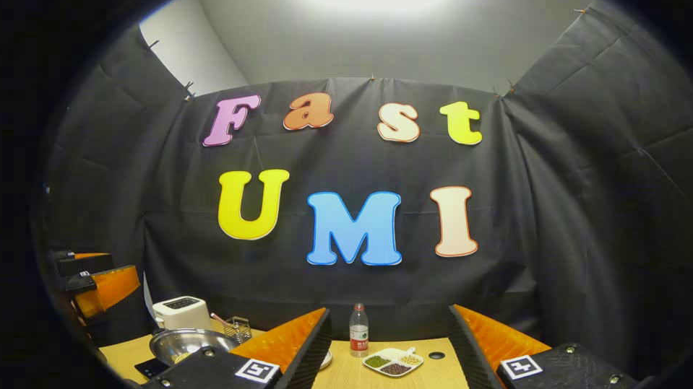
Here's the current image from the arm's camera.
The z-distance from the camera to the spot at 431,377 is 41.0 cm.
The distance from the camera to the spot at 506,107 is 87.6 cm.
The z-distance from the camera to the spot at 574,258 is 41.9 cm.
Looking through the camera, the spot at 210,130 is about 101.4 cm away.
The depth of the spot at 556,308 is 41.9 cm.
In camera coordinates, the spot at 562,123 has a depth of 53.3 cm.
Looking through the camera, the spot at 514,365 is about 4.6 cm away.
In the real scene, the spot at 506,107 and the spot at 562,123 are separated by 39.2 cm, point to point.
